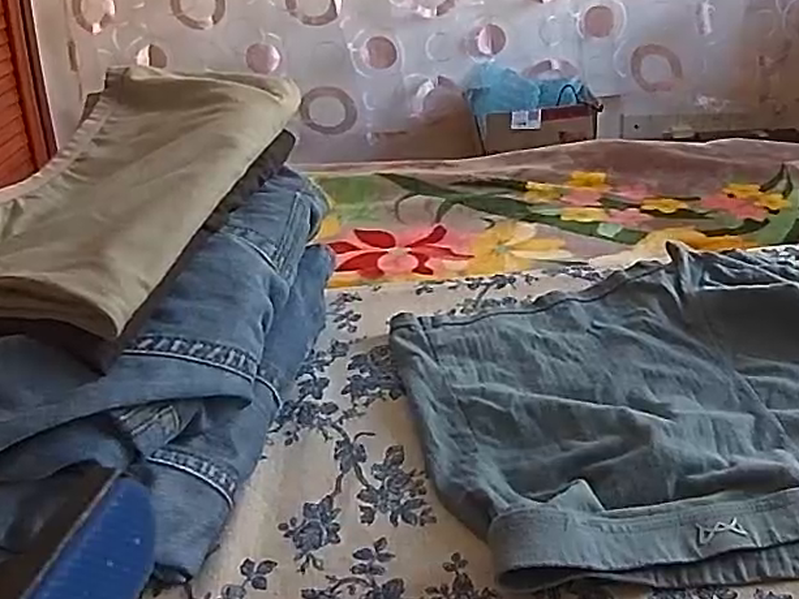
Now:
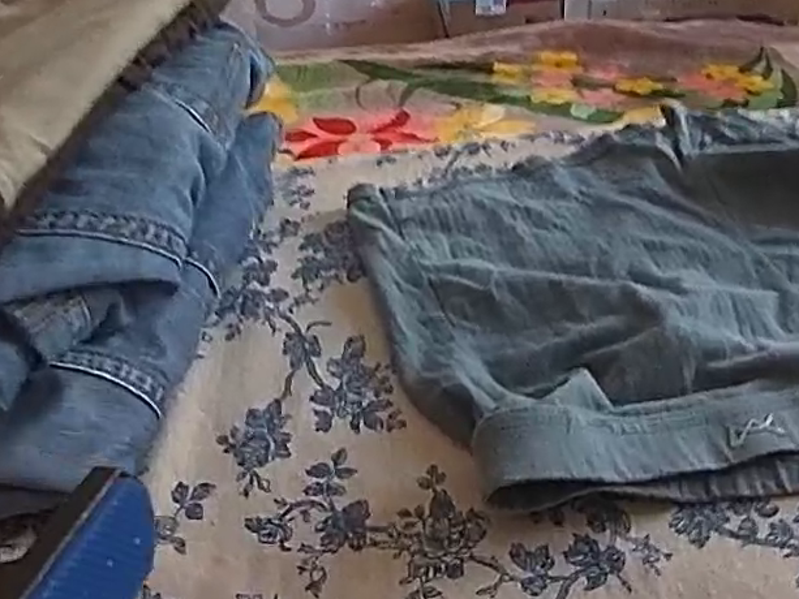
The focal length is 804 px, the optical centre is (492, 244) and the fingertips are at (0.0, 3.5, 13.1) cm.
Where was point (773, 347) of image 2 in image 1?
[744, 462]
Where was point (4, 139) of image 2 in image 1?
[114, 277]
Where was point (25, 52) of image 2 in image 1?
[124, 199]
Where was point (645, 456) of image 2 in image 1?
[628, 551]
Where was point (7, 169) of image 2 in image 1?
[118, 303]
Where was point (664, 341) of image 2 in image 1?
[651, 458]
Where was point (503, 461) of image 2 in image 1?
[511, 550]
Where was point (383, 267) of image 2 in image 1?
[420, 388]
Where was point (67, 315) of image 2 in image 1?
[161, 420]
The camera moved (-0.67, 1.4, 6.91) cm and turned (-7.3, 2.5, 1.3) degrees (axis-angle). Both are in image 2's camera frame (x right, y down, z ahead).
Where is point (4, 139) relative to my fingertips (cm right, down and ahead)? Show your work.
Same point in image 1: (114, 277)
Lens distortion: too large to triangulate
Estimated depth ≈ 23.2 cm
Right of the camera ≈ -16.4 cm
Down from the camera ≈ -3.5 cm
From the fingertips = (right, down, depth) - fingertips = (-16.4, -3.5, 23.2) - (0.0, 3.5, 13.1) = (-16.4, -7.0, 10.1) cm
Is that point where the fingertips would close? no
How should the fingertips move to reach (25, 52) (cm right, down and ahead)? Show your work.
Same point in image 1: (124, 199)
Lens distortion: too large to triangulate
Estimated depth ≈ 27.0 cm
Right of the camera ≈ -18.3 cm
Down from the camera ≈ -7.5 cm
From the fingertips = (right, down, depth) - fingertips = (-18.3, -7.5, 27.0) - (0.0, 3.5, 13.1) = (-18.3, -11.0, 13.9) cm
Is that point where the fingertips would close? no
